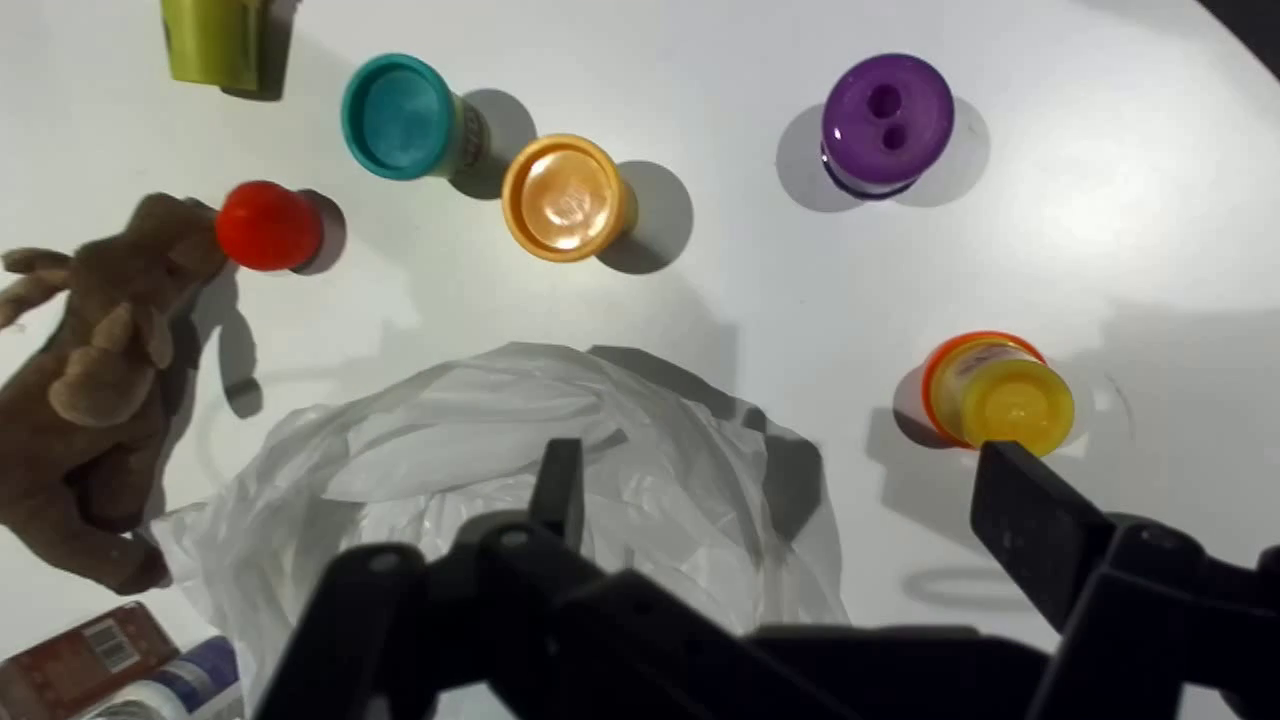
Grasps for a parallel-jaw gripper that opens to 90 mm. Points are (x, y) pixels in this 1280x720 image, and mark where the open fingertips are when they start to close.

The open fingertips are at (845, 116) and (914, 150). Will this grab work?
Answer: No

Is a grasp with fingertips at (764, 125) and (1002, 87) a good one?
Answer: Yes

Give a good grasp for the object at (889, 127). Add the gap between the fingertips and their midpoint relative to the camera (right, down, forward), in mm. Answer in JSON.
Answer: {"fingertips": [[801, 98], [960, 168]], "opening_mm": 67, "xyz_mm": [93, -91, 288]}

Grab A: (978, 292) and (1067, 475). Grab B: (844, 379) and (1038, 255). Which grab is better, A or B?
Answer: A

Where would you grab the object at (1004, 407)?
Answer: [[932, 449], [1050, 333]]

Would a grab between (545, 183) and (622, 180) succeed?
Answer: No

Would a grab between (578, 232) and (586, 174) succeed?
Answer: No

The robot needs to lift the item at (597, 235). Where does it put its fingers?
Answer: [[566, 284], [598, 119]]

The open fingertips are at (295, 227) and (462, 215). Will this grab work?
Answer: No

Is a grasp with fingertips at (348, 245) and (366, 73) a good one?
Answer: No

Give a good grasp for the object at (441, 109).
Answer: [[410, 206], [449, 46]]

